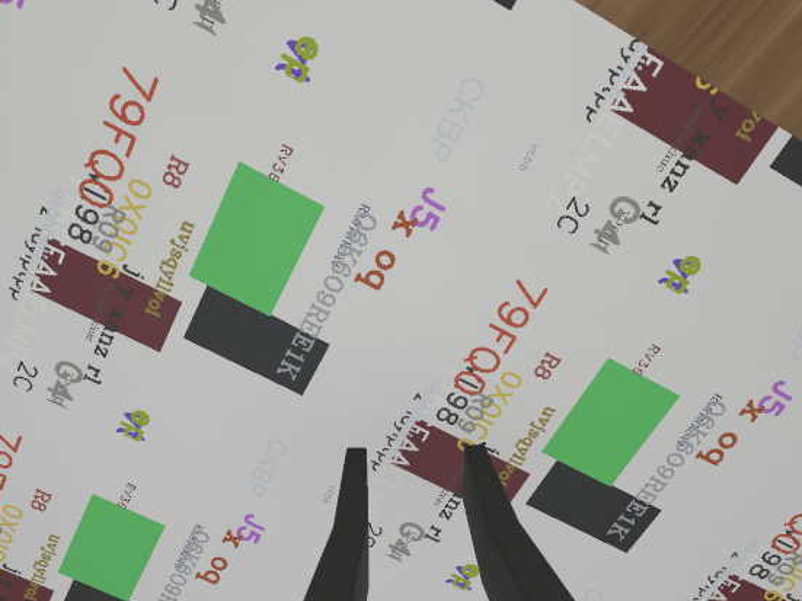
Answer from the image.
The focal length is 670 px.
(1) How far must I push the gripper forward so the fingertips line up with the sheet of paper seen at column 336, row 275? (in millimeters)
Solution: 14 mm
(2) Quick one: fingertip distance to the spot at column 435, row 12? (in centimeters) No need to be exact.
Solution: 10 cm
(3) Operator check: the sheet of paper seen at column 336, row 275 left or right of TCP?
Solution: Left
